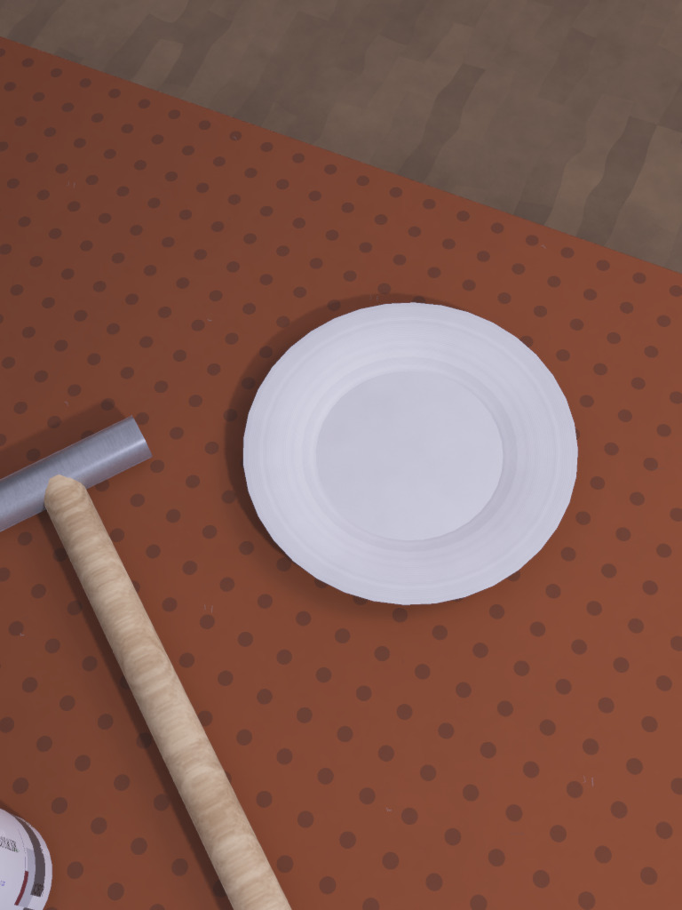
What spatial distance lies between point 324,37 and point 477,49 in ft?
0.823

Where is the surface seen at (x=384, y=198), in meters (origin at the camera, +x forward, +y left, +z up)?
(0.757, -0.028, 0.169)

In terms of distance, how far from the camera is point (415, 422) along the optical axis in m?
0.682

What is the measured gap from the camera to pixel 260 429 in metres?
0.672

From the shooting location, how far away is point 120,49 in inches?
74.41

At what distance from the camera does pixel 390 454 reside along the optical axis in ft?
2.210

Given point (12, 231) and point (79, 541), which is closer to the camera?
point (79, 541)

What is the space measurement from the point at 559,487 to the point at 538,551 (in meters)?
0.041

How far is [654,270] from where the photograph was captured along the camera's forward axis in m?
0.725

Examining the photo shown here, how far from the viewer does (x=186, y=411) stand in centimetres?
69.6

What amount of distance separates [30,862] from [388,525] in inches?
10.12

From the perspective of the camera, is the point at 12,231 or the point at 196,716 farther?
the point at 12,231

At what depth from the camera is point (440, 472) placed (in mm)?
667

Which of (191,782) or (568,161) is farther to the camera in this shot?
(568,161)

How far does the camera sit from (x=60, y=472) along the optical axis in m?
0.653

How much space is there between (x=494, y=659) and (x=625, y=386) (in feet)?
0.621

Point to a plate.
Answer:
(410, 453)

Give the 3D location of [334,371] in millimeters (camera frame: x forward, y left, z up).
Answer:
(692, 4, 50)
